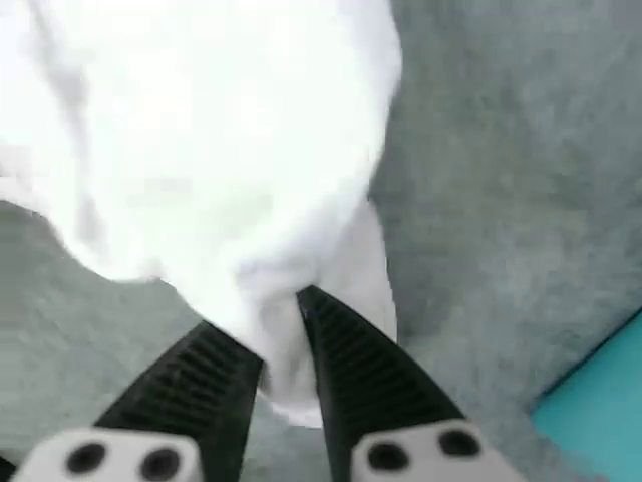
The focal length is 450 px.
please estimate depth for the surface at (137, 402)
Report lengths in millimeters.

86 millimeters

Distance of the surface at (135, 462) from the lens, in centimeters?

7.1 centimeters

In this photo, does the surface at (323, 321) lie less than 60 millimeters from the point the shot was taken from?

No

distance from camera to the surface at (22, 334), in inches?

9.1 inches

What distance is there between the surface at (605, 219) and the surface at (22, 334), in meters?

0.278 meters

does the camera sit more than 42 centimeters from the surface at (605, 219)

No

